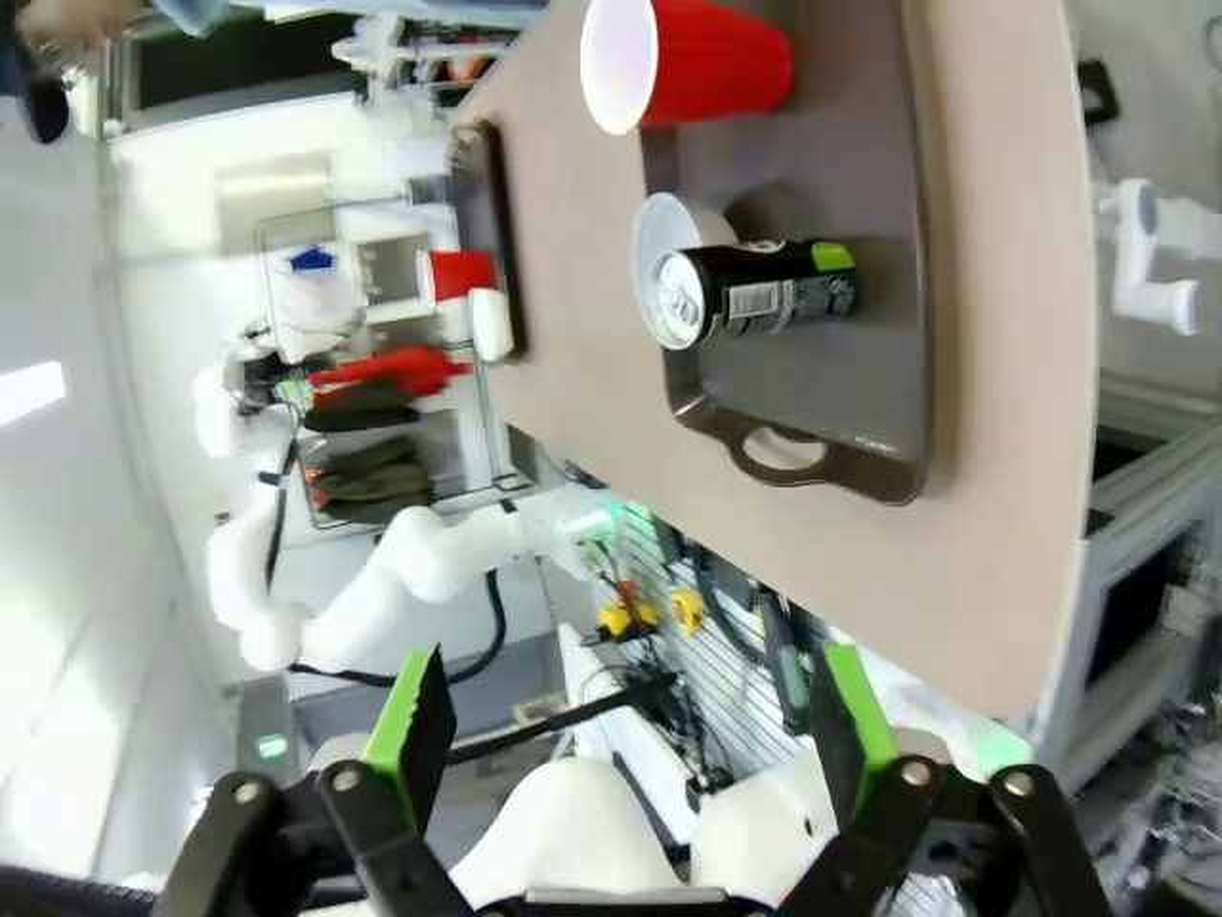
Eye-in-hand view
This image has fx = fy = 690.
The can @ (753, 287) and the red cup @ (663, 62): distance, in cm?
13.4 cm
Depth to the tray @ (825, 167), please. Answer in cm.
38.0 cm
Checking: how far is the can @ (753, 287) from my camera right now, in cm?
34.2 cm
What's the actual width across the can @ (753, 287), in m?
0.048 m
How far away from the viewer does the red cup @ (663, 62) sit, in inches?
12.8 in
